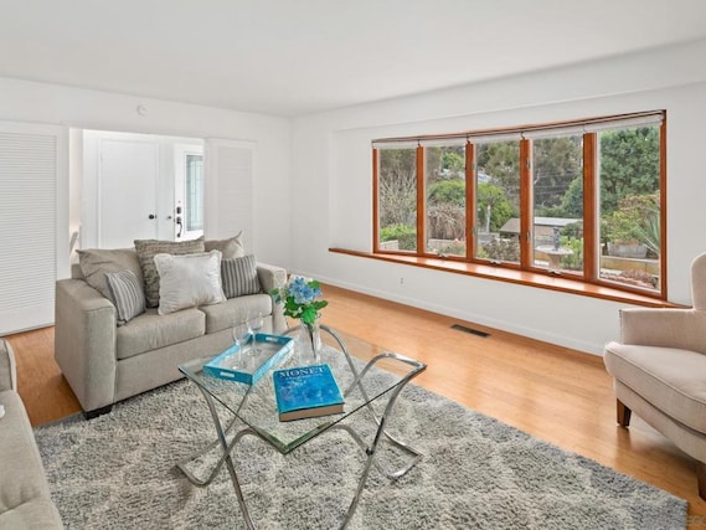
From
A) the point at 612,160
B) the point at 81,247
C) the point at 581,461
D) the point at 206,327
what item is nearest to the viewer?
the point at 581,461

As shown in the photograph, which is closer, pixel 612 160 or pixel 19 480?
pixel 19 480

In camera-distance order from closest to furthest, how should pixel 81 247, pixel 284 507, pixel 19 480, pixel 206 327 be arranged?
pixel 19 480, pixel 284 507, pixel 206 327, pixel 81 247

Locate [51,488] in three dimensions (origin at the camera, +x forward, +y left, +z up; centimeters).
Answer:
(188, 133, -98)

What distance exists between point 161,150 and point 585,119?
492 cm

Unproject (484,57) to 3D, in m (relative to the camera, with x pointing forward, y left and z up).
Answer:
(3.44, -1.04, 1.64)

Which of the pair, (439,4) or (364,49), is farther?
(364,49)

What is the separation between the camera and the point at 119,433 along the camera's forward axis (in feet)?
7.65

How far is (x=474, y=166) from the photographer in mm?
4827

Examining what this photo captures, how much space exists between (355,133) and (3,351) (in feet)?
15.3

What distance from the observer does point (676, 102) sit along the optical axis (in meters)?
3.23

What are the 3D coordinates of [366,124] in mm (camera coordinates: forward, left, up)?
(5424, -170, 1759)

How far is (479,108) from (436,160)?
94 cm

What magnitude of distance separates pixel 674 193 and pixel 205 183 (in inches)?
193

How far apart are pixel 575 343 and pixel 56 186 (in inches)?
199

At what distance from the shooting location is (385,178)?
5584 mm

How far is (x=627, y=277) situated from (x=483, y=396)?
6.43ft

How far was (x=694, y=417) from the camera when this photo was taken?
1858 millimetres

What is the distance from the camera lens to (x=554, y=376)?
126 inches

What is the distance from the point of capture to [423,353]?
3625 millimetres

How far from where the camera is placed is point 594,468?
6.83 ft

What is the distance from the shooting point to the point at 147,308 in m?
3.03

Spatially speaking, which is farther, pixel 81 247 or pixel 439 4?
pixel 81 247
